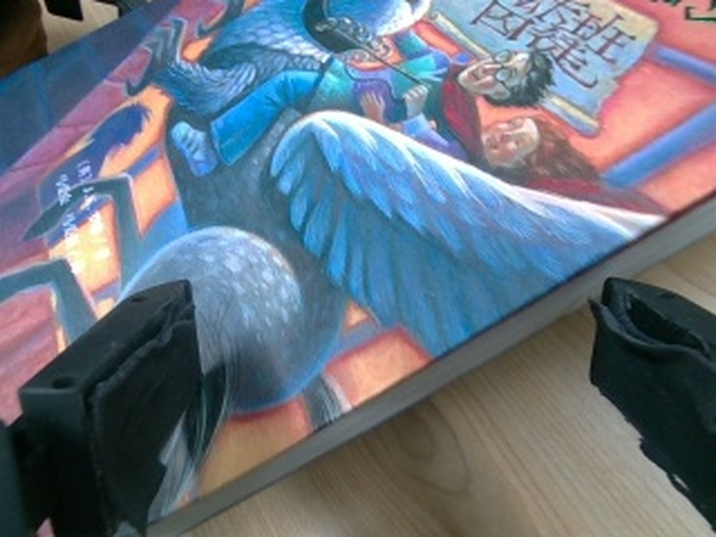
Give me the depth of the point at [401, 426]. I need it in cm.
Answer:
15.6 centimeters.
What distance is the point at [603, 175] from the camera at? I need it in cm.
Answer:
About 9.4 centimeters from the camera.
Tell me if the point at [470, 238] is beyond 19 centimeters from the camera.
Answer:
No.
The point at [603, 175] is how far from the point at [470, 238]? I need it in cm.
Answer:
Roughly 2.8 centimeters in a straight line.
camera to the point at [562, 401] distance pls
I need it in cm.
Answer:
It's about 14.9 centimeters away.
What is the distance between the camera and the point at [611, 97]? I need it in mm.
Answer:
Its depth is about 102 millimeters.
